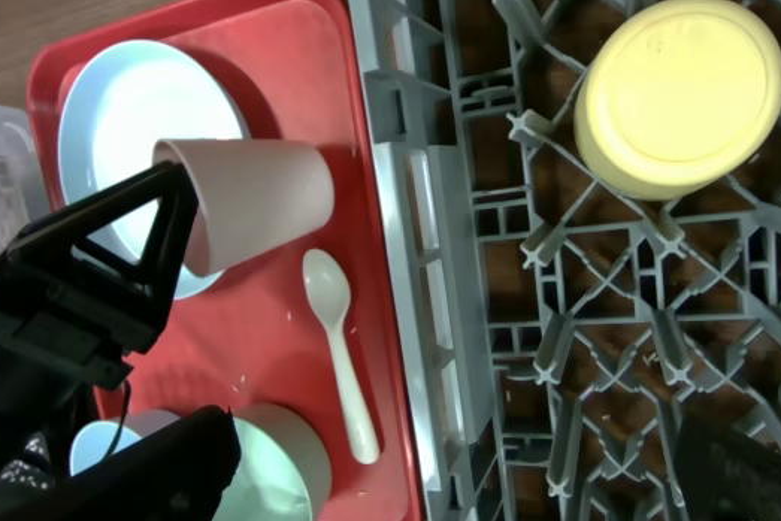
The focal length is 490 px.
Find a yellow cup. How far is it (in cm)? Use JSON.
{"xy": [680, 103], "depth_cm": 14.6}
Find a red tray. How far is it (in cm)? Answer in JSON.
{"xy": [238, 354], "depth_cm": 37.2}
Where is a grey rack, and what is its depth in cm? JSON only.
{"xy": [480, 357], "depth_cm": 27.6}
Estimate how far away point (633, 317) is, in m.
0.261
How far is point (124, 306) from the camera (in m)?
0.216
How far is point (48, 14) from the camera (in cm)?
38.0
